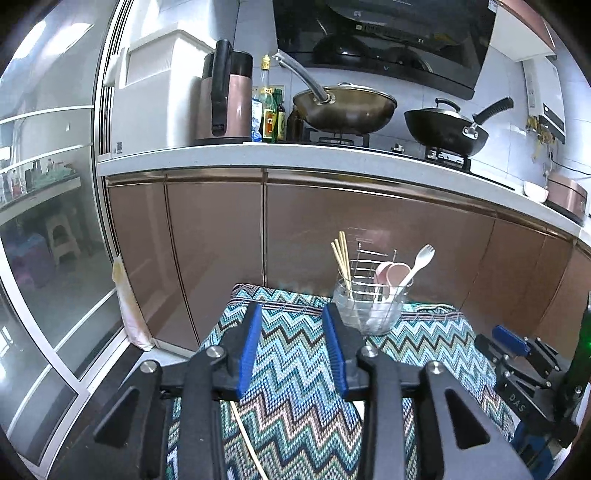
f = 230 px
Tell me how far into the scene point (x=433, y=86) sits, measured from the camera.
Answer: It's roughly 26.1 in from the lens.
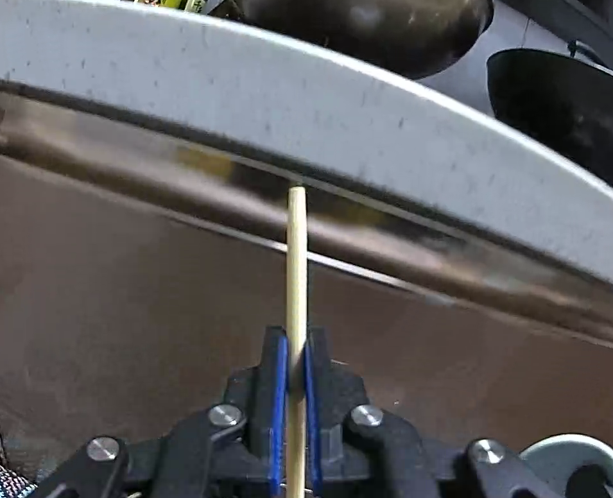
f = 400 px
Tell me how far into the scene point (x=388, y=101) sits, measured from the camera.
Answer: It's roughly 5.5 in from the lens.
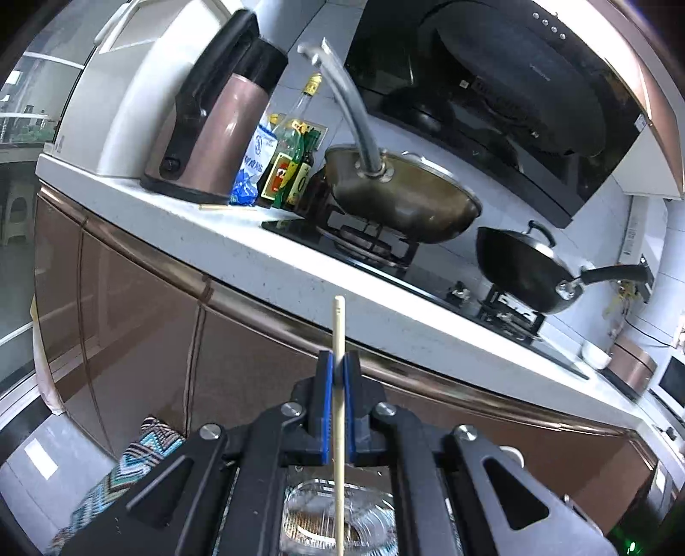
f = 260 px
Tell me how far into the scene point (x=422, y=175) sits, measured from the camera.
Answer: It's roughly 13.6 in from the lens.
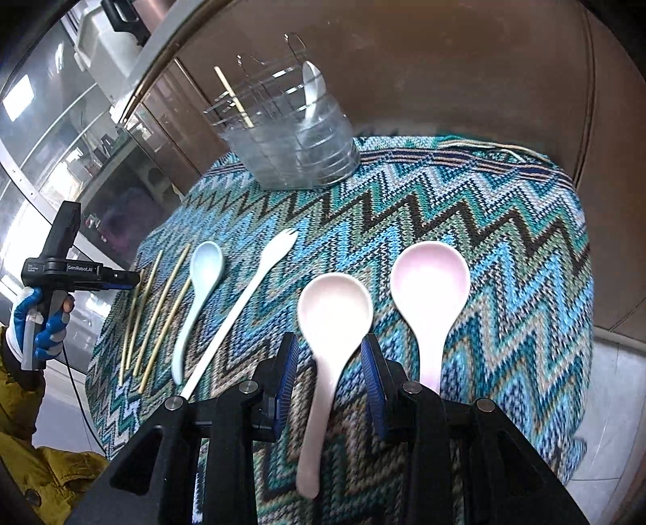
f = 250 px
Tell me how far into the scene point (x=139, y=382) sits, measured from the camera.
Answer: It's roughly 8.4 in from the lens.
